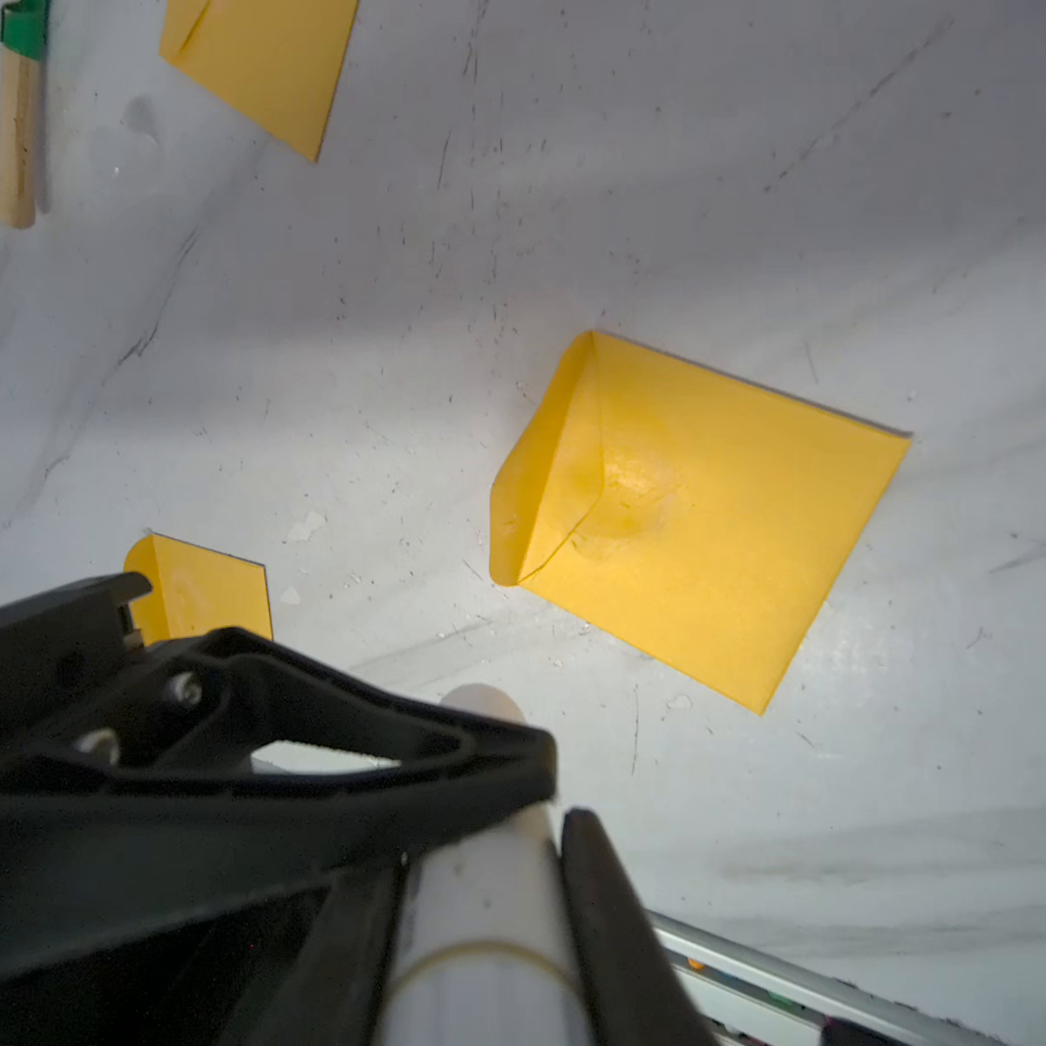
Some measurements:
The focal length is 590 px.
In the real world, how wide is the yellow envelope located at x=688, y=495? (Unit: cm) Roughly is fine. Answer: 13
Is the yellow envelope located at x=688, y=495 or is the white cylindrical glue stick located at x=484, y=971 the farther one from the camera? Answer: yellow envelope
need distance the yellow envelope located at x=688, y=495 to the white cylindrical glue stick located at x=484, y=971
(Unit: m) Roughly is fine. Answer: 0.19
